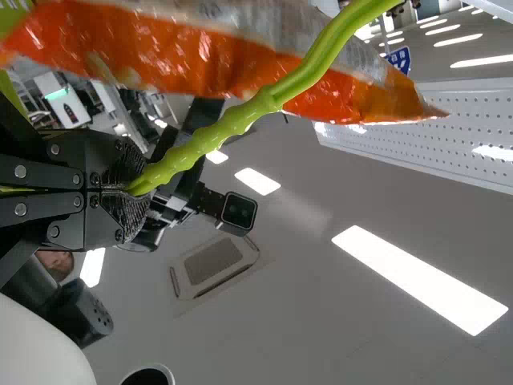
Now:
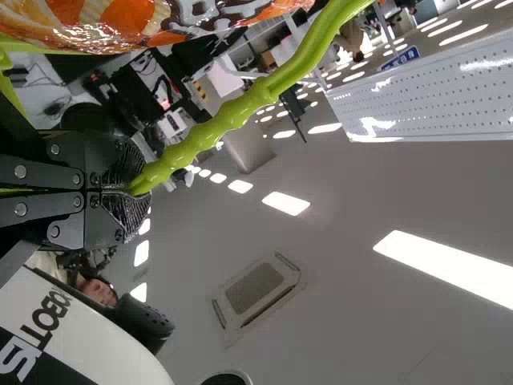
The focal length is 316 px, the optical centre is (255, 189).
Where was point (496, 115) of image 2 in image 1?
[463, 159]
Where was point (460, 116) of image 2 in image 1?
[432, 151]
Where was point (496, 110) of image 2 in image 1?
[464, 154]
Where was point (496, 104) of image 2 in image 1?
[465, 149]
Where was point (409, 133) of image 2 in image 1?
[381, 153]
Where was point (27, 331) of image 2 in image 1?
out of view
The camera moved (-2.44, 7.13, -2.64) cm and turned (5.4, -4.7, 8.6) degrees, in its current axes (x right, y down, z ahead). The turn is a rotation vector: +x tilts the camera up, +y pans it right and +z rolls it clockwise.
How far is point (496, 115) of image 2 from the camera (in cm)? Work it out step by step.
Match in image 1: (463, 159)
Lens distortion: small
With the camera's turn undone = (463, 159) rotated by (-5.4, 4.7, -8.6) degrees = (495, 154)
Disparity in y = 154 − 115 = 39 px
Pixels from centre = 154 − 189 = -35 px
Depth = (focal length × move down − pixels from centre × move ahead) / disparity = (316 × 7.13 − (-35) × (-2.64)) / 39 = (2253.08 − 92.4) / 39 = 2160.68 / 39 = 55.4 cm
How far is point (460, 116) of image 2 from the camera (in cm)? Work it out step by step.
Match in image 1: (432, 151)
Lens distortion: small
With the camera's turn undone = (432, 151) rotated by (-5.4, 4.7, -8.6) degrees = (460, 151)
Disparity in y = 151 − 116 = 35 px
Pixels from centre = 151 − 189 = -38 px
Depth = (focal length × move down − pixels from centre × move ahead) / disparity = (316 × 7.13 − (-38) × (-2.64)) / 35 = (2253.08 − 100.32) / 35 = 2152.76 / 35 = 61.5 cm
